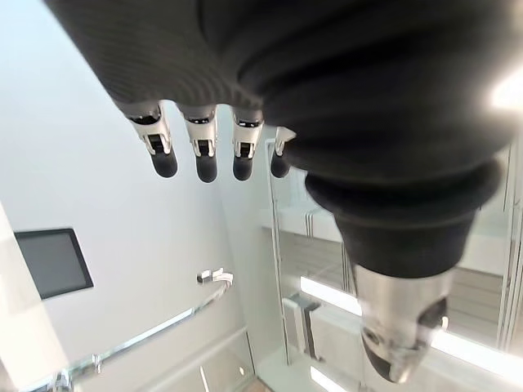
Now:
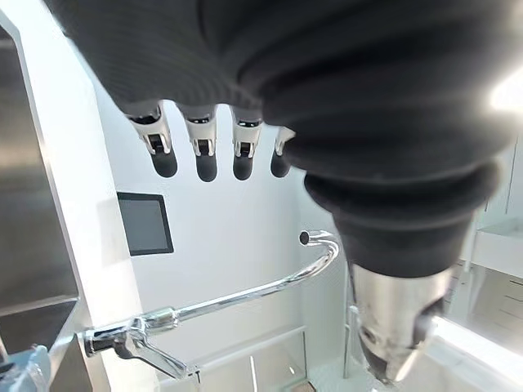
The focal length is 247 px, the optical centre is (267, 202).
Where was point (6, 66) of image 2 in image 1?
out of view
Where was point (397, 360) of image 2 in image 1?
on the gripper
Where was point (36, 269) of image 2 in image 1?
out of view
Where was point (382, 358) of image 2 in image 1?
on the gripper
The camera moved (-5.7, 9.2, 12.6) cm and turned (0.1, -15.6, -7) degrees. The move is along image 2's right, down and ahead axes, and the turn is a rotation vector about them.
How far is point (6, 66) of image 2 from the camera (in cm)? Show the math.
In image 1: out of view, so can't triangulate
Depth ≈ 32.5 cm
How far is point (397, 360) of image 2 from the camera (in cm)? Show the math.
In image 1: it moves with the camera, so can't triangulate
Depth ≈ 9.0 cm
